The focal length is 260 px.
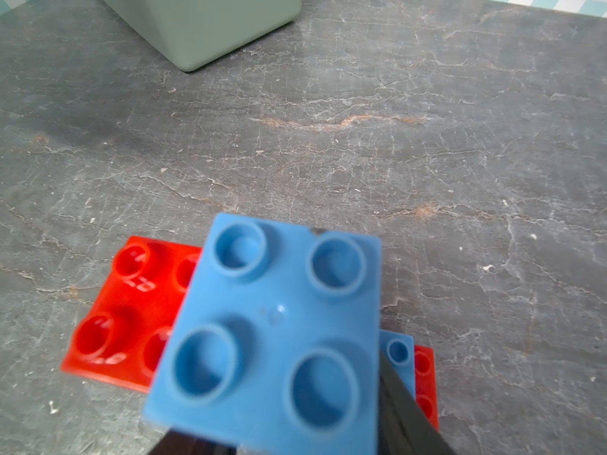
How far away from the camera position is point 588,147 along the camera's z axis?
0.236 meters

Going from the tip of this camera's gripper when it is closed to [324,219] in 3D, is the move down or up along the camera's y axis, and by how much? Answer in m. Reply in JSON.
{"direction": "up", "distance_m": 0.054}

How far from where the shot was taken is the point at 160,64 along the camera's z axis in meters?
0.314

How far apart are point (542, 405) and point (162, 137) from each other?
34.7cm

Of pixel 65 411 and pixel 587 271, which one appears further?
pixel 587 271

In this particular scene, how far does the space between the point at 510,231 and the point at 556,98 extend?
180mm

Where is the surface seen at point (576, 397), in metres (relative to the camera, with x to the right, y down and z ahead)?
(0.155, 0.090, 0.150)

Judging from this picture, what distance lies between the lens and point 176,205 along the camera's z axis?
0.707 feet

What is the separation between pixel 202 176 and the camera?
230mm

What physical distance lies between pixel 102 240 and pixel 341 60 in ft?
1.011

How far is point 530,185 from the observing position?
0.717 feet

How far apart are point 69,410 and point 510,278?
29.3 cm

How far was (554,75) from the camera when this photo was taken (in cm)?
28.6

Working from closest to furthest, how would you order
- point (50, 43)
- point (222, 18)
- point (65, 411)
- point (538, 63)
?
point (65, 411)
point (222, 18)
point (538, 63)
point (50, 43)

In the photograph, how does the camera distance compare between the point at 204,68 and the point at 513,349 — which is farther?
the point at 204,68

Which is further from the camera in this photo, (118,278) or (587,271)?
(587,271)

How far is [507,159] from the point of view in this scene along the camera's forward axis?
23.2 centimetres

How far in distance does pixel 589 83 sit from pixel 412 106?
0.198 metres

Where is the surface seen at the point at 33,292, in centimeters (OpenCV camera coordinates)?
(-19.7, 4.4, 18.3)

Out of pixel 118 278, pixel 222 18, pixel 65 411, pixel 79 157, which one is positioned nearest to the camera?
pixel 118 278

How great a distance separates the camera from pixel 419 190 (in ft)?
0.717

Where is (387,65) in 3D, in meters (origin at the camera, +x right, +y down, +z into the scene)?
(0.100, -0.180, 0.301)

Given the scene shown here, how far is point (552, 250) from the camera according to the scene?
0.192 m

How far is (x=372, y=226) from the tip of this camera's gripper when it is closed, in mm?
130

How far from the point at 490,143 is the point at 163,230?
301 mm

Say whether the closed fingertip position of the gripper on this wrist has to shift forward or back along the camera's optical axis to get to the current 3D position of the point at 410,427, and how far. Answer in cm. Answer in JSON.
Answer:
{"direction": "back", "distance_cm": 4.0}

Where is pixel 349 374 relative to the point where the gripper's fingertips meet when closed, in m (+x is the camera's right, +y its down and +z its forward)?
(0.010, -0.022, -0.047)
